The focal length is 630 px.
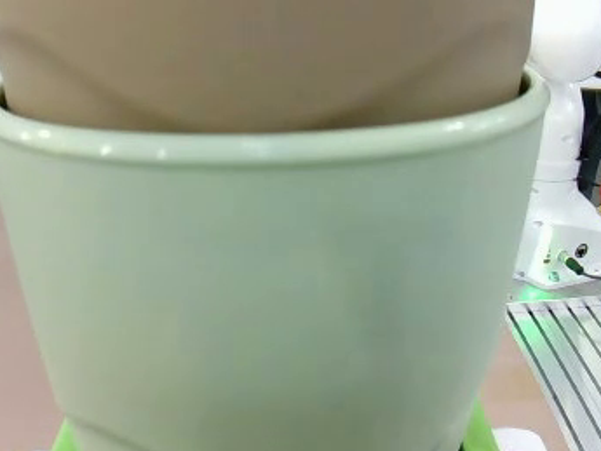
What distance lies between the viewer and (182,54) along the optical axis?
52 millimetres

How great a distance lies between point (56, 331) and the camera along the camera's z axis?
0.232 feet

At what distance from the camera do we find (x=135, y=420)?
0.072 m

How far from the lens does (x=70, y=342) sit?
0.229ft

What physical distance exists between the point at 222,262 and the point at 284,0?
0.080ft

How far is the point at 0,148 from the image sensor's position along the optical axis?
0.061m

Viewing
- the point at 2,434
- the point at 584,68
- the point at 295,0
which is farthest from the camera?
the point at 584,68

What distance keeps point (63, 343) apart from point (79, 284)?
1.2cm

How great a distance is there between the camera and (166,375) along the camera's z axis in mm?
66

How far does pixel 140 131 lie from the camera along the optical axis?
5.7 cm

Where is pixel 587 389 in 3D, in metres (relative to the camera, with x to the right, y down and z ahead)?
(0.333, 0.186, 0.661)

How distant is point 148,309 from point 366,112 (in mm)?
29

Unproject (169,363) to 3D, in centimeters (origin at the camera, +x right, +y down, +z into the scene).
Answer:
(-1.4, 1.5, 6.5)

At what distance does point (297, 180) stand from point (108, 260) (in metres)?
0.021

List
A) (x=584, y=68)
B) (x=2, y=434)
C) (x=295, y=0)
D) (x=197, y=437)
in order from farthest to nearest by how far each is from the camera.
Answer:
(x=584, y=68)
(x=2, y=434)
(x=197, y=437)
(x=295, y=0)

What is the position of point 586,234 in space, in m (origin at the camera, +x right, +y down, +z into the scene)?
(0.414, 0.015, 0.852)

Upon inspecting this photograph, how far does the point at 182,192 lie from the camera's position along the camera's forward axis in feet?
0.181

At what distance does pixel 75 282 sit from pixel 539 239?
0.854 meters

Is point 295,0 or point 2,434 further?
point 2,434

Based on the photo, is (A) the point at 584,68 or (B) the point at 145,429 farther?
(A) the point at 584,68

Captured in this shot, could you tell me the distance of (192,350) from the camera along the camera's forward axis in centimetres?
6.4

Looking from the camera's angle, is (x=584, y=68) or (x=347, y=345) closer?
(x=347, y=345)

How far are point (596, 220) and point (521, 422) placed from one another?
54.3 centimetres
